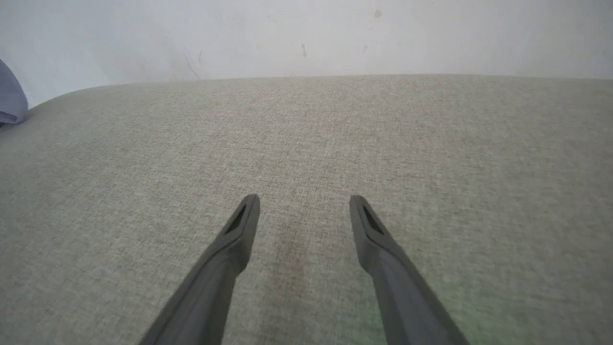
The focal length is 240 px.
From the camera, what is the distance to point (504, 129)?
0.161 m

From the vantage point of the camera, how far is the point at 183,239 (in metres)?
0.123

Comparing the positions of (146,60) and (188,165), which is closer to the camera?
(188,165)

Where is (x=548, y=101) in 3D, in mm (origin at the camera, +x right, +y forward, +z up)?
(202, 186, 58)

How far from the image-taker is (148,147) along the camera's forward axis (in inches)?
7.58

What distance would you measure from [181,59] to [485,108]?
558mm

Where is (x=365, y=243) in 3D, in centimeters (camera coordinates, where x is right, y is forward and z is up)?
(2.1, 8.4, -2.6)

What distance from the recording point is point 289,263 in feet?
0.351

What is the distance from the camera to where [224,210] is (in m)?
0.133

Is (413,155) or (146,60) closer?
(413,155)

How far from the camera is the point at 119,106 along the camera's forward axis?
11.25 inches

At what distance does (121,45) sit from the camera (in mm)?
526

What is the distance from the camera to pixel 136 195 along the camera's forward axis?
15.1 cm

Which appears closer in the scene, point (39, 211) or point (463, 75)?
point (39, 211)

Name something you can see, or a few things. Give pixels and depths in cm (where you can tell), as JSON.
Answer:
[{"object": "garment", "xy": [9, 100]}, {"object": "white wall", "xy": [307, 33], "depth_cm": 39.8}]

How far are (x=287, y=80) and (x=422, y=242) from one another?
0.780 feet

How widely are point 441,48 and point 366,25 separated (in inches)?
4.76

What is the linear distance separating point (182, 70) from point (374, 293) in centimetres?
59.8
